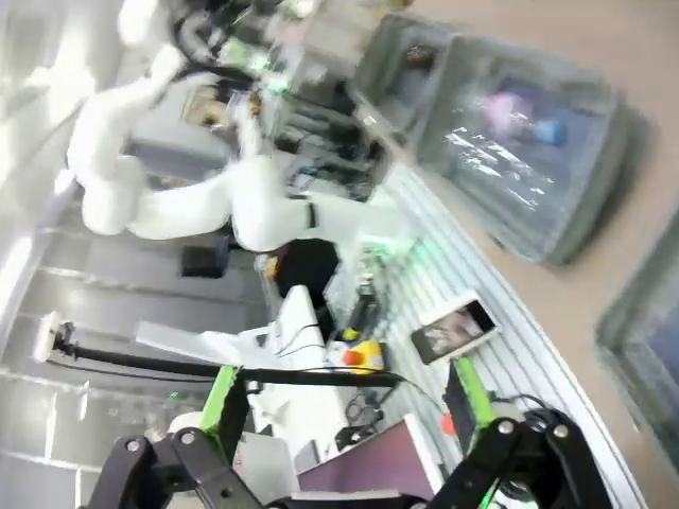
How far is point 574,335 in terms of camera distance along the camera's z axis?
38.1cm

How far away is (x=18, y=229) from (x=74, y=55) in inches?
63.82

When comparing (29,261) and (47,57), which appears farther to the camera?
(29,261)

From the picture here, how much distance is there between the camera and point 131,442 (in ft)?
0.290

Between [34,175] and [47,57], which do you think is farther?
[34,175]

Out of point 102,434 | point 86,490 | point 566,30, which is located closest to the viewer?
point 566,30

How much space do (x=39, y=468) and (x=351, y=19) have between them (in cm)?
405.3

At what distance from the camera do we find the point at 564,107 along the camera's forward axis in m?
0.415

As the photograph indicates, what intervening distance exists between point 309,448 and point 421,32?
1075mm

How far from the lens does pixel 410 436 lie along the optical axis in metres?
0.705

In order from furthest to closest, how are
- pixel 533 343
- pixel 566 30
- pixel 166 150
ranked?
pixel 166 150 > pixel 533 343 > pixel 566 30

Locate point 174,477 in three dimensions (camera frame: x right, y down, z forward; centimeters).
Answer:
(-4.7, 6.1, 9.0)

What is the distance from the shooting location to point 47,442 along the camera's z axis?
2.020 m

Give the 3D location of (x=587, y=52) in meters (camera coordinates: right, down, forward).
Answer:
(0.335, -0.284, 0.385)

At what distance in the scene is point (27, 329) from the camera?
8.058ft

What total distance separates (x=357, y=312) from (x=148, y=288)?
134.67 inches

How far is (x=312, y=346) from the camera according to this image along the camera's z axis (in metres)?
1.016

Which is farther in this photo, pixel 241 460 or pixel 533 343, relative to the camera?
pixel 241 460

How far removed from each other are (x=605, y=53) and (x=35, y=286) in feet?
13.083

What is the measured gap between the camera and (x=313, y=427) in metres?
0.977

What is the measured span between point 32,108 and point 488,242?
10.781 ft

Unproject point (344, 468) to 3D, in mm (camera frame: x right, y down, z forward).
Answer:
(11, 464, 779)

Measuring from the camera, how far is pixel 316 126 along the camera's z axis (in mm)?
2374
